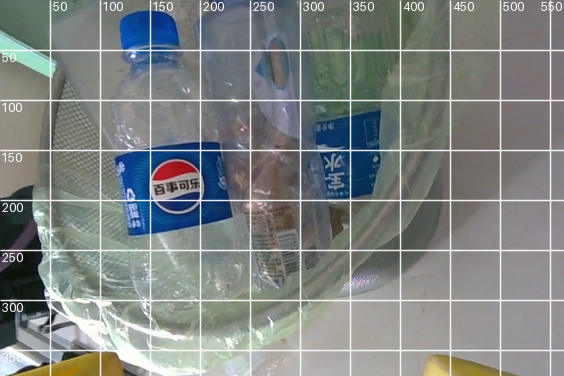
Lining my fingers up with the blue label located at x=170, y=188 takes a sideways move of 1.9 inches left.
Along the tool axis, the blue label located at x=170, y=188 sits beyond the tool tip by 4.5 inches.
